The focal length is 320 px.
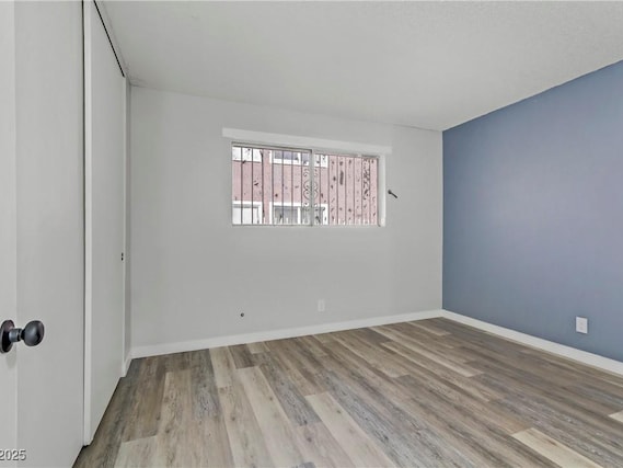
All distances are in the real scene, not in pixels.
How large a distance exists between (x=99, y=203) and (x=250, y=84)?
1.66 metres

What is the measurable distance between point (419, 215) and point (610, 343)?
7.08 feet

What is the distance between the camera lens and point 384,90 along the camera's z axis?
2929mm

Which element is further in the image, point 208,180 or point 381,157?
point 381,157

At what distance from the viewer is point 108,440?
5.62 feet

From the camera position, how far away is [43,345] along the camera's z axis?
1.18 metres

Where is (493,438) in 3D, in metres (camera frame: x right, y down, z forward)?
(0.98, 1.11, 1.70)

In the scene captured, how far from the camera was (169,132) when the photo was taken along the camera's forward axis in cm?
294

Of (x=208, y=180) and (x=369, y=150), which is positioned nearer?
(x=208, y=180)

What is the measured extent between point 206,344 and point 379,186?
2639 mm

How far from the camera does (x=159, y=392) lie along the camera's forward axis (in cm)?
221

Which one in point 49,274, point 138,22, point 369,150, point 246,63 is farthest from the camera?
point 369,150

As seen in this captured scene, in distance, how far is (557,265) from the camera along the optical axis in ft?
9.48

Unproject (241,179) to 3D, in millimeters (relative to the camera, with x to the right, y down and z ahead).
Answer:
(-726, -568, 3296)

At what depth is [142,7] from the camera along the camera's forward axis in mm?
1846

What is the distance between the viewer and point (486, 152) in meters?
3.57

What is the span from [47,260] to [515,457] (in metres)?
2.29

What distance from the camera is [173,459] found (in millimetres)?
1565

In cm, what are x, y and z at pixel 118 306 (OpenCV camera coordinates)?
(-140, 53, 232)

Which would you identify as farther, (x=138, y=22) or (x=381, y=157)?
(x=381, y=157)

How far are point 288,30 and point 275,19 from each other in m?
0.13

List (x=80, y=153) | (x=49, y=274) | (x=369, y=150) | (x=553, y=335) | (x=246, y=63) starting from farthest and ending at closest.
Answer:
(x=369, y=150), (x=553, y=335), (x=246, y=63), (x=80, y=153), (x=49, y=274)

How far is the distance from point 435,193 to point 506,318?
170cm
